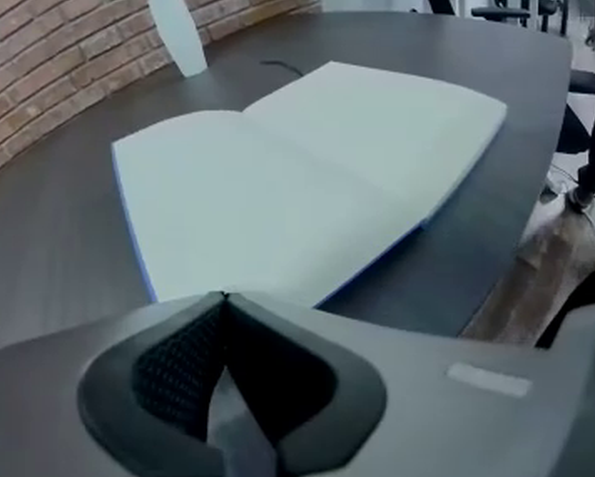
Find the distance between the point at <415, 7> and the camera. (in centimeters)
Approx. 75.4cm.
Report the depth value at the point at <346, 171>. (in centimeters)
Approx. 17.2cm.
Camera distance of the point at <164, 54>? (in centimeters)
Approx. 51.2cm.
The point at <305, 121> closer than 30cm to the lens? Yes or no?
Yes.
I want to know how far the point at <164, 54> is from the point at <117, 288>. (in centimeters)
Approx. 70.3cm.
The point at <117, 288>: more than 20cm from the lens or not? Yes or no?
No.
